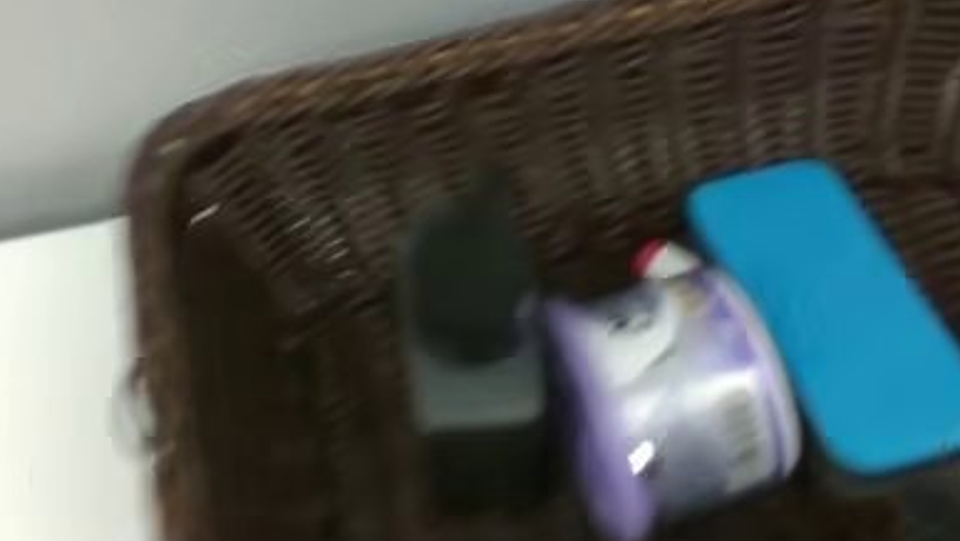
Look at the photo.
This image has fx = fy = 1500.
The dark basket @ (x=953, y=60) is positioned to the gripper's right.
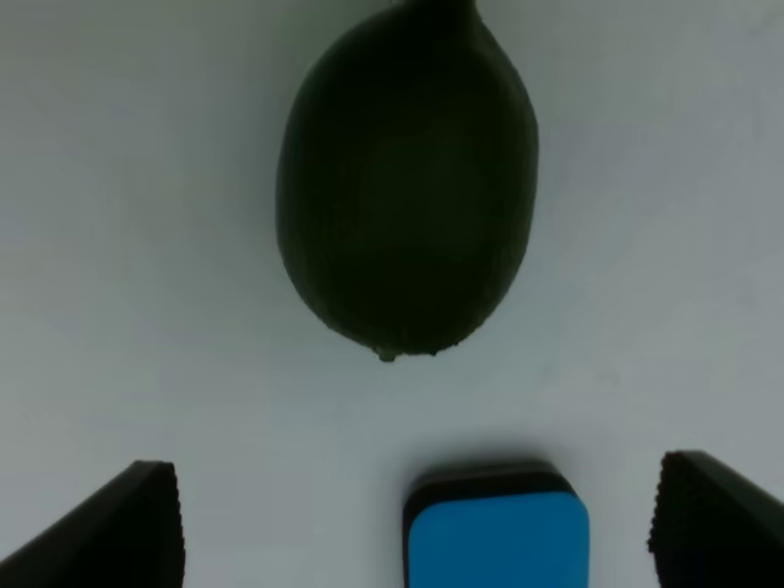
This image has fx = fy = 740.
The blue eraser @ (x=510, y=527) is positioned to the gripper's right.
